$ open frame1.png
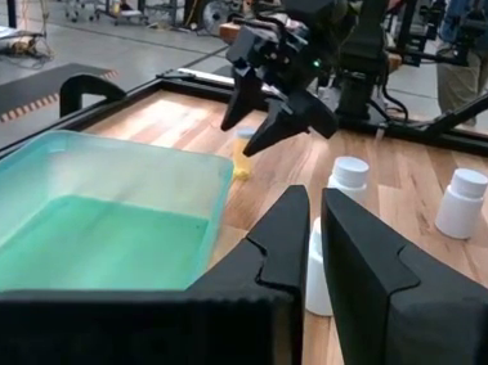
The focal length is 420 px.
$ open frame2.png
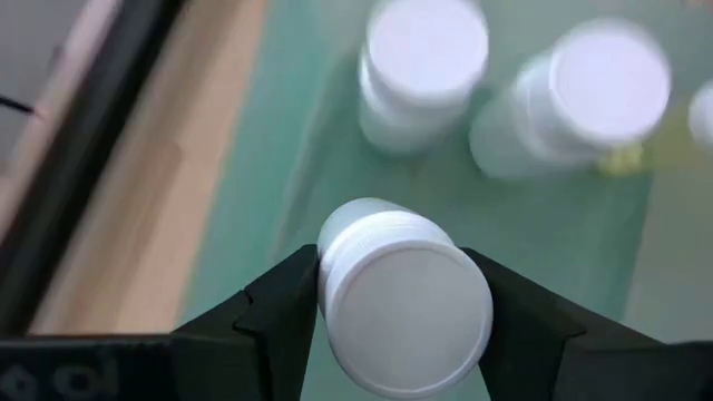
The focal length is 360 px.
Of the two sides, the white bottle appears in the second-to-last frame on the right.
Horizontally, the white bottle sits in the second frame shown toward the right.
